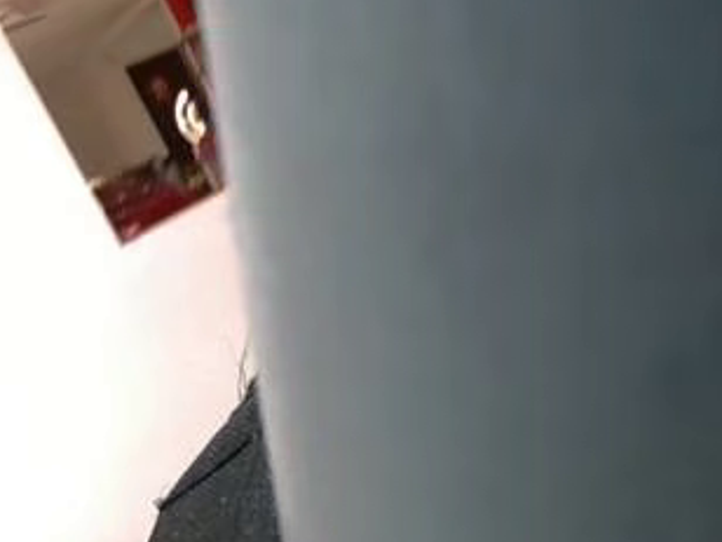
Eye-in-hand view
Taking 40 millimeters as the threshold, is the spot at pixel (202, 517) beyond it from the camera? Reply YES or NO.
YES.
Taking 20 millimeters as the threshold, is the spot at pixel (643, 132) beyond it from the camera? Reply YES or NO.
YES.
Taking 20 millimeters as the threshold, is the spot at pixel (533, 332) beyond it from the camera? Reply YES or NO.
YES.
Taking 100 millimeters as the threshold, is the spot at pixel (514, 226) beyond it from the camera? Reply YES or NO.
NO.
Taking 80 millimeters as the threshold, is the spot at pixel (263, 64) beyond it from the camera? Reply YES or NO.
NO.
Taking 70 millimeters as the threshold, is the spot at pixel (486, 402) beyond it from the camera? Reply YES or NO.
NO.
